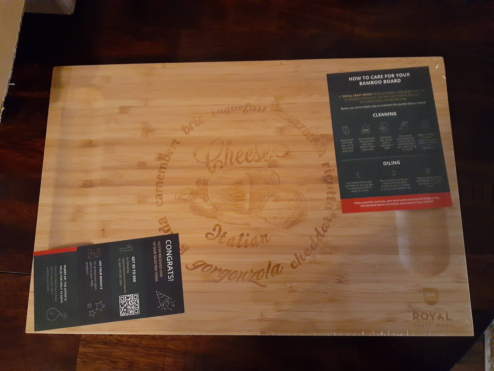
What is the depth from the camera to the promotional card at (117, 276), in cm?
37.0
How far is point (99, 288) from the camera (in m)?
0.37
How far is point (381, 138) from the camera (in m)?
0.39
